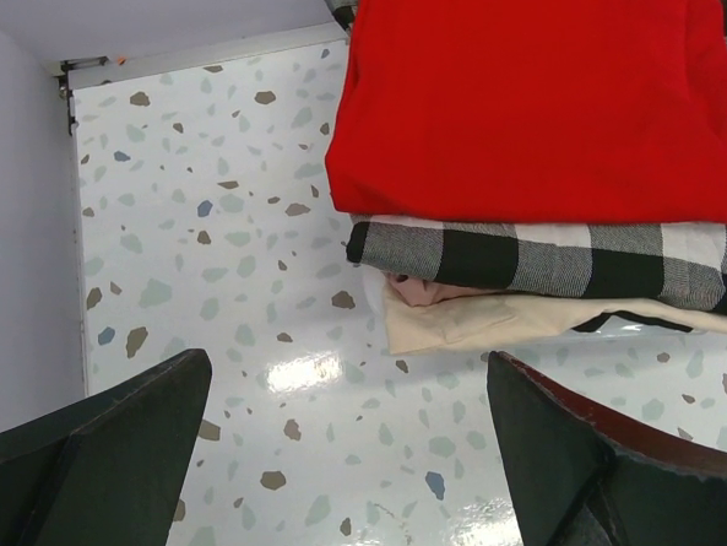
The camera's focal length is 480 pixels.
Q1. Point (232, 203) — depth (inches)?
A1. 16.4

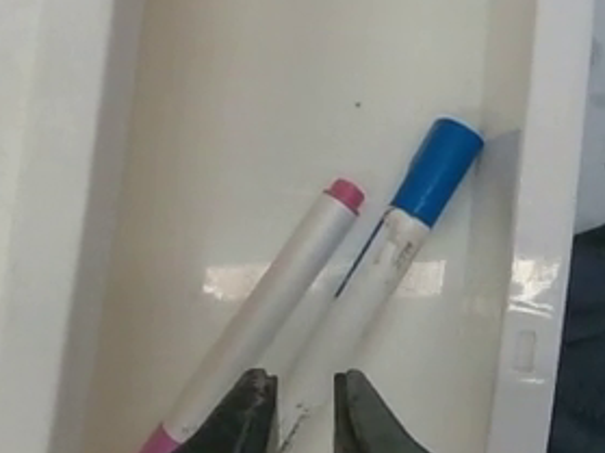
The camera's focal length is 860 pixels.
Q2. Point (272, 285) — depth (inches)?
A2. 10.2

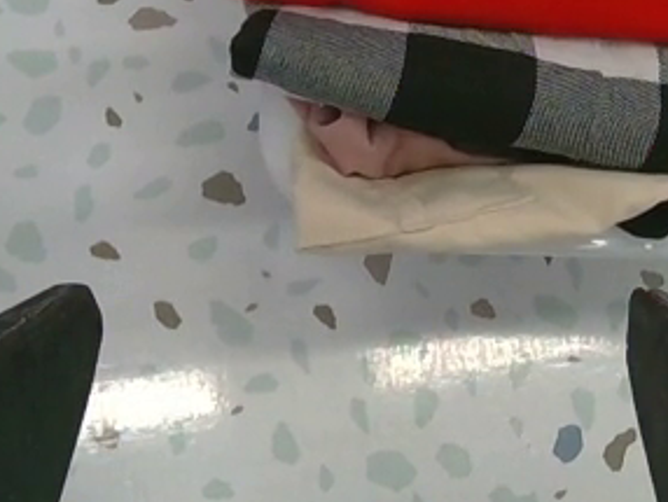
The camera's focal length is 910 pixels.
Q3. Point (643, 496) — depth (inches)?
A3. 15.0

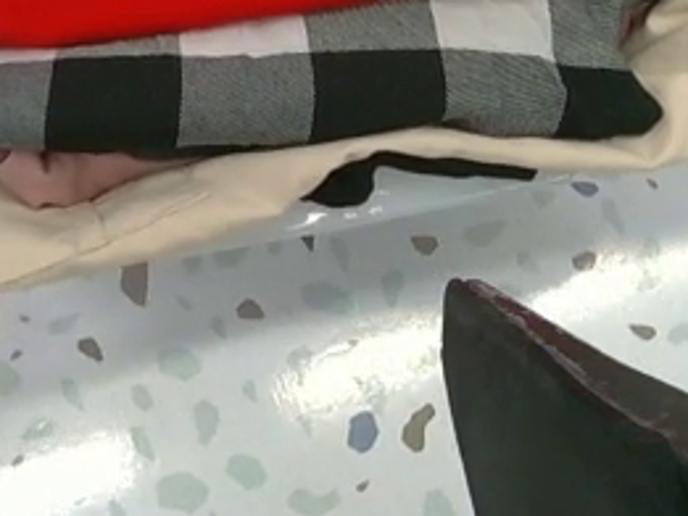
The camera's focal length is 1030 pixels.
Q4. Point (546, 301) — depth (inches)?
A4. 17.4

